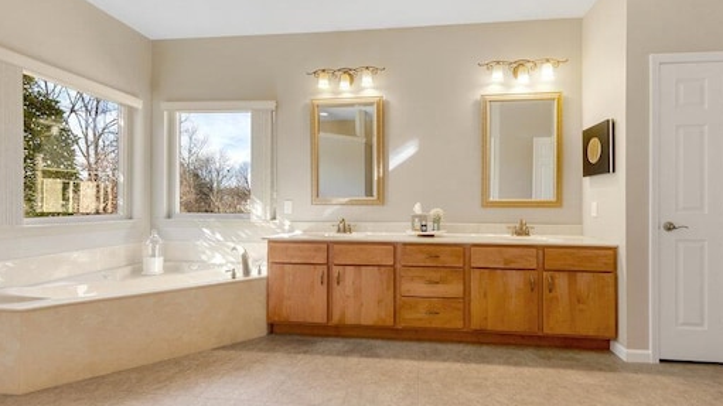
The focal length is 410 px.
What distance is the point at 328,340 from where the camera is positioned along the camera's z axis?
3296mm

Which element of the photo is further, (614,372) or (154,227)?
(154,227)

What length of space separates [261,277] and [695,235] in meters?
3.22

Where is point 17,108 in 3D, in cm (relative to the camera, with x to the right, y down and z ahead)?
(-230, -63, 289)

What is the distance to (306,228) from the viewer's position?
155 inches

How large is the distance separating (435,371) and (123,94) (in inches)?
140

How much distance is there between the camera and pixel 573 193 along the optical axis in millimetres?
3526

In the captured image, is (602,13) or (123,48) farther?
(123,48)

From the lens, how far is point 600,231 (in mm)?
3164

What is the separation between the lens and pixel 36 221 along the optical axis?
3118 mm

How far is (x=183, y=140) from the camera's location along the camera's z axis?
4212 mm

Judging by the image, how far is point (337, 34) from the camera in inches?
156

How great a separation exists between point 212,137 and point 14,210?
171cm

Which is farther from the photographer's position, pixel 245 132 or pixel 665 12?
pixel 245 132

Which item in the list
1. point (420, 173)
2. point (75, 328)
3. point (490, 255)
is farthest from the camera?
point (420, 173)

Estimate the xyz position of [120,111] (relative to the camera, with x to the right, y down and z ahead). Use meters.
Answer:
(-2.23, -0.85, 3.96)

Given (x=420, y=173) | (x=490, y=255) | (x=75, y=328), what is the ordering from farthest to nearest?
(x=420, y=173), (x=490, y=255), (x=75, y=328)

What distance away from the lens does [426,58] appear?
3.81 metres

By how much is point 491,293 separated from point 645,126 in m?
1.59

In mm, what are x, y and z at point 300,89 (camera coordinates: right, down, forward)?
(-577, -1081, 4010)

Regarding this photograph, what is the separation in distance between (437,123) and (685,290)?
2.28 meters

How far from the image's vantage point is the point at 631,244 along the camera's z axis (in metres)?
2.78

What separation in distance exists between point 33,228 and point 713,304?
4732 mm
